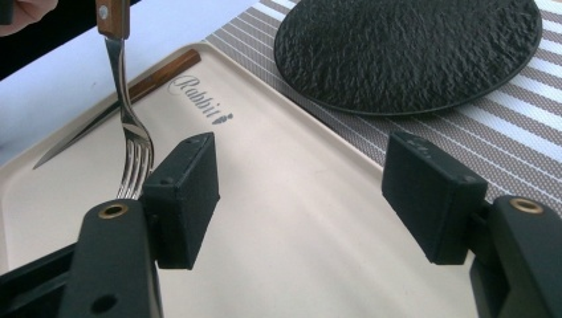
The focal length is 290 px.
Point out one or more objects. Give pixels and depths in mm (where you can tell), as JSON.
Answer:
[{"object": "knife", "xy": [162, 76], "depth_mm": 308}, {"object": "tines", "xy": [131, 159]}]

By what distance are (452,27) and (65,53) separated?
1.627 feet

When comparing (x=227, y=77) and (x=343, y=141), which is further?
(x=227, y=77)

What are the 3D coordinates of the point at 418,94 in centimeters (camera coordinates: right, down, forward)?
(10.0, -4.6, 20.8)

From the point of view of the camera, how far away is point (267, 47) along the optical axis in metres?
0.312

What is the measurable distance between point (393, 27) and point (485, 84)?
109 mm

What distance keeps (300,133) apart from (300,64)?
6.8 centimetres

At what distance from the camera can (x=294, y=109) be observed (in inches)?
9.14

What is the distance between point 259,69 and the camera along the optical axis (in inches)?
11.59

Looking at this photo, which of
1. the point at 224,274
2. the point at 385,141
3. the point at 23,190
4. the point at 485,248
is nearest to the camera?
the point at 485,248

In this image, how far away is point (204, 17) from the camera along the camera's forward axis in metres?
0.383

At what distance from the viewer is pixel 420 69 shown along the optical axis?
0.228 metres

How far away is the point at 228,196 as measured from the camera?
0.707 feet

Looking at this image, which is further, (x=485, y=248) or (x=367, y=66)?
(x=367, y=66)

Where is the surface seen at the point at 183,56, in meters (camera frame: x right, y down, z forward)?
(-0.107, -0.113, 0.317)

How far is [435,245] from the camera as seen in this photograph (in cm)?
8.0

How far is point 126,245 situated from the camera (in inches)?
2.37

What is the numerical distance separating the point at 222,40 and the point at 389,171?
297 mm
